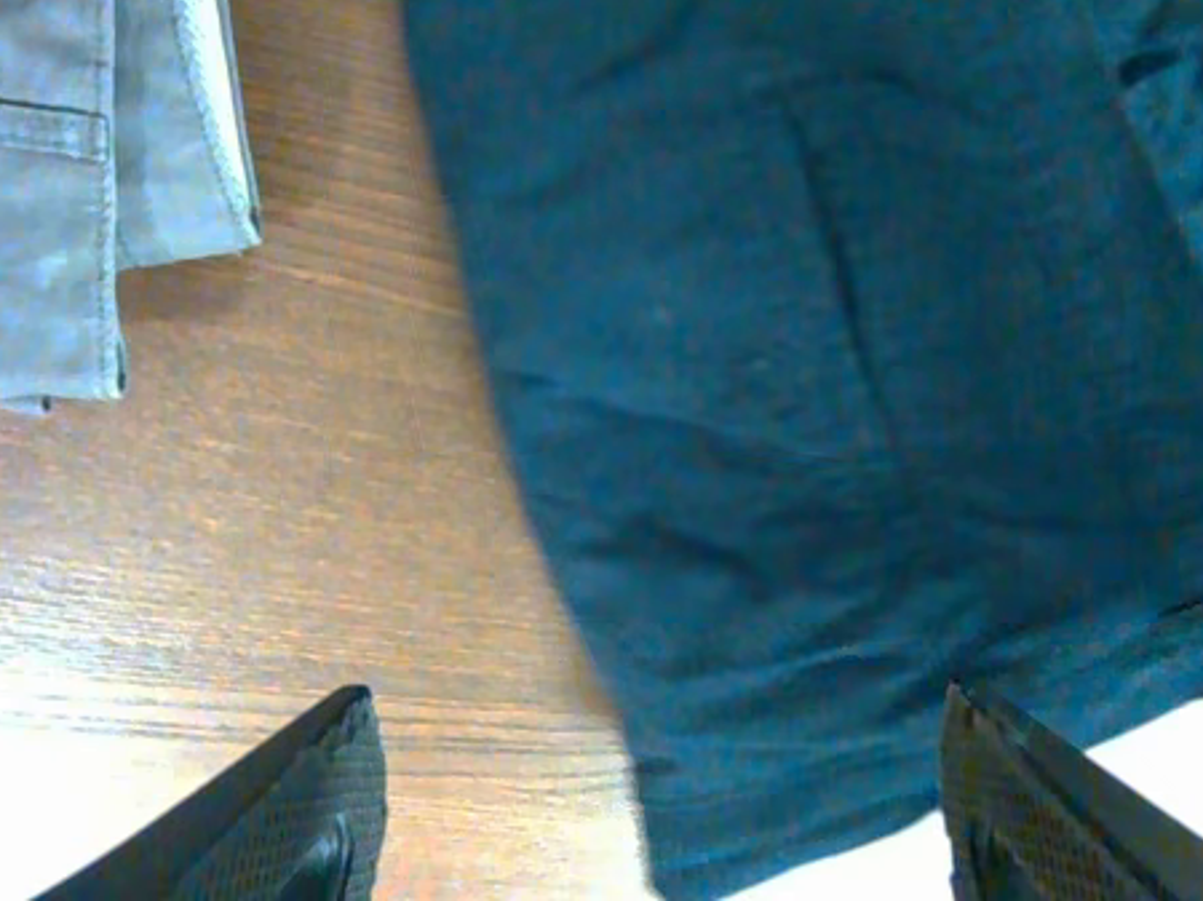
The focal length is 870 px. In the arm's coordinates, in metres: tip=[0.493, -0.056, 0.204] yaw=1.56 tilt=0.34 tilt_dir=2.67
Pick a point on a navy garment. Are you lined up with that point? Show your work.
Navy garment: at (854, 180)
Where the gripper would land: (570, 429)
Gap right in the image ~ 0.097 m
Gap up in the image ~ 0.086 m
Image right, in the arm's axes = (cos(yaw), sin(yaw)) = (cos(1.56), sin(1.56)) = (0.011, 1.000)
Image up, in the arm's axes = (-sin(yaw), cos(yaw)) = (-1.000, 0.011)
Move = gap right * image right + gap up * image up = 0.097 * (0.011, 1.000) + 0.086 * (-1.000, 0.011) = (-0.085, 0.098) m
Goal = tip + move = (0.493, -0.056) + (-0.085, 0.098) = (0.408, 0.042) m
Length of the move = sqrt((-0.085)**2 + 0.098**2) = 0.130 m
Lined up (within 0.02 m)? 0.130 >= 0.02, so no
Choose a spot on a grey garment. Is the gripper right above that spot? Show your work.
Grey garment: at (33, 153)
Where the gripper would land: (570, 429)
Gap right in the image ~ -0.142 m
Gap up in the image ~ 0.081 m
Image right, in the arm's axes = (cos(yaw), sin(yaw)) = (cos(1.56), sin(1.56)) = (0.011, 1.000)
Image up, in the arm's axes = (-sin(yaw), cos(yaw)) = (-1.000, 0.011)
Move = gap right * image right + gap up * image up = -0.142 * (0.011, 1.000) + 0.081 * (-1.000, 0.011) = (-0.083, -0.141) m
Goal = tip + move = (0.493, -0.056) + (-0.083, -0.141) = (0.410, -0.197) m
Length of the move = sqrt((-0.083)**2 + (-0.141)**2) = 0.164 m
Lined up (within 0.02 m)? 0.164 >= 0.02, so no
